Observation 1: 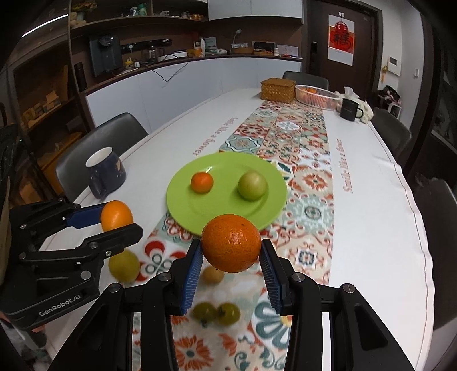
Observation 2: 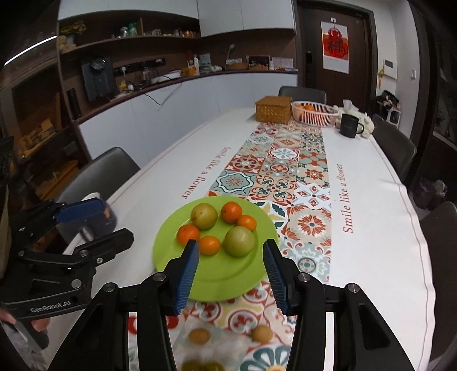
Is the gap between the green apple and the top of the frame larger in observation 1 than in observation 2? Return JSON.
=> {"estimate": "no"}
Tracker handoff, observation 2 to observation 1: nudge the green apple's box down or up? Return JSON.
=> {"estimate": "up"}
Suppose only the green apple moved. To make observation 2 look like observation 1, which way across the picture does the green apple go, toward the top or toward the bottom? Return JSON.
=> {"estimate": "toward the top"}
